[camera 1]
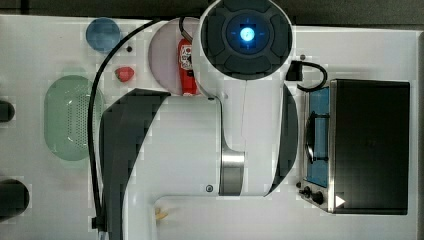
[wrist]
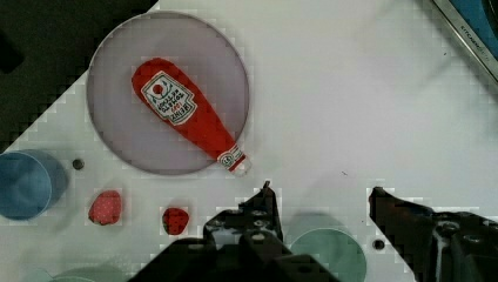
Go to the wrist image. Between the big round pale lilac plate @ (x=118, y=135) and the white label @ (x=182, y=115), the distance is 11.4 cm.
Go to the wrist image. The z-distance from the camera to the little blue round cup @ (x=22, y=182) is 53.8 cm.
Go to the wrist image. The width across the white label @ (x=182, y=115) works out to 7.2 cm.
